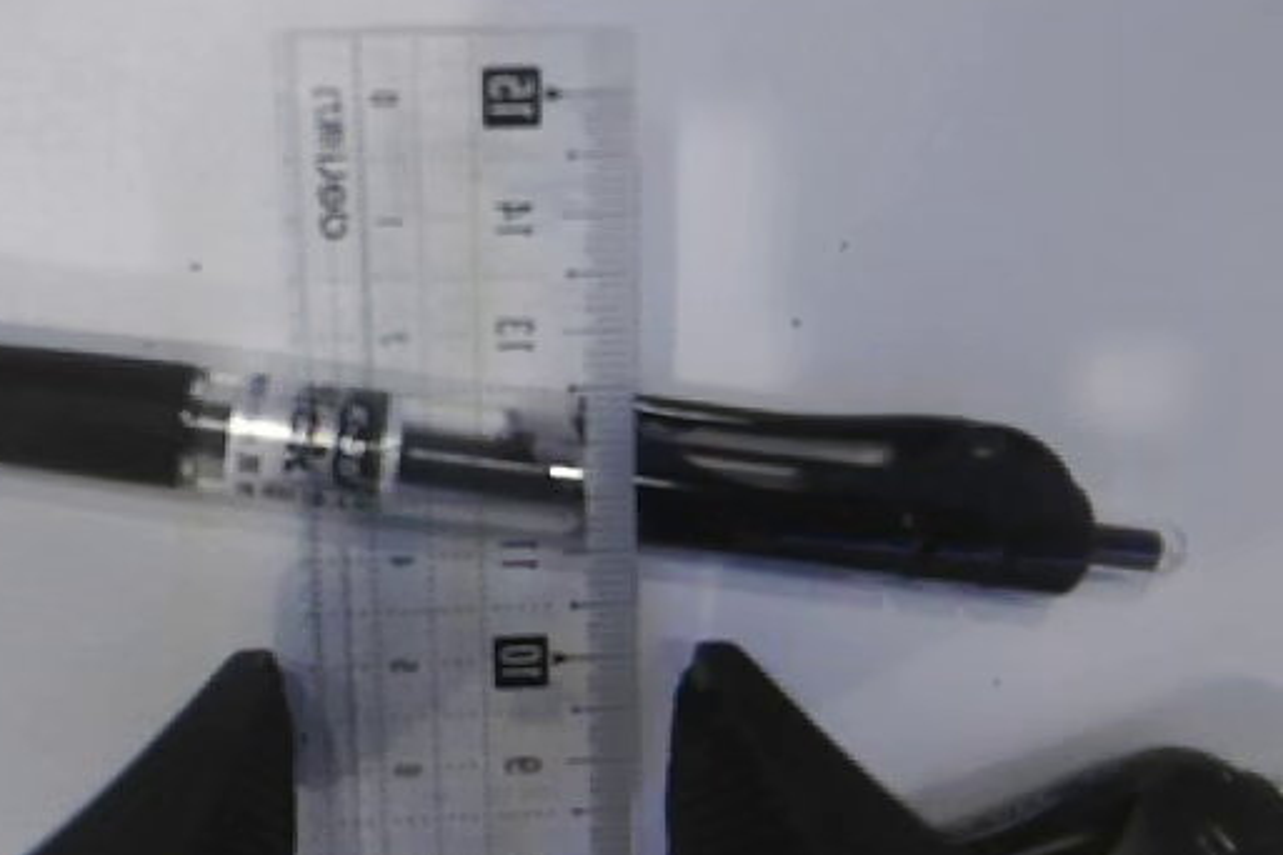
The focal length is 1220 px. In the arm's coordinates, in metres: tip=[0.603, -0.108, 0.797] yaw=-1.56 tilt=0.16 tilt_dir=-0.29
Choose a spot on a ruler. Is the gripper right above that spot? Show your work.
Ruler: at (458, 211)
Going straight down, the gripper lands at: (475, 683)
Offset right in the image ≈ -0.002 m
Offset up in the image ≈ 0.046 m
Image right, in the arm's axes = (cos(yaw), sin(yaw)) = (cos(-1.56), sin(-1.56)) = (0.011, -1.000)
Image up, in the arm's axes = (-sin(yaw), cos(yaw)) = (1.000, 0.011)
Move = offset right × image right + offset up × image up = -0.002 × (0.011, -1.000) + 0.046 × (1.000, 0.011) = (0.046, 0.003) m
Target = tip + move = (0.603, -0.108) + (0.046, 0.003) = (0.649, -0.105) m
Distance to move = √(0.046² + 0.003²) = 0.046 m
Lined up (within 0.02 m)? 0.046 ≥ 0.02, so no
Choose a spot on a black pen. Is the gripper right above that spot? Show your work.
Black pen: at (941, 498)
Going straight down, the gripper lands at: (475, 683)
Offset right in the image ≈ 0.043 m
Offset up in the image ≈ 0.020 m
Image right, in the arm's axes = (cos(yaw), sin(yaw)) = (cos(-1.56), sin(-1.56)) = (0.011, -1.000)
Image up, in the arm's axes = (-sin(yaw), cos(yaw)) = (1.000, 0.011)
Move = offset right × image right + offset up × image up = 0.043 × (0.011, -1.000) + 0.020 × (1.000, 0.011) = (0.020, -0.043) m
Target = tip + move = (0.603, -0.108) + (0.020, -0.043) = (0.623, -0.151) m
Distance to move = √(0.020² + (-0.043)²) = 0.047 m
Lined up (within 0.02 m)? 0.047 ≥ 0.02, so no
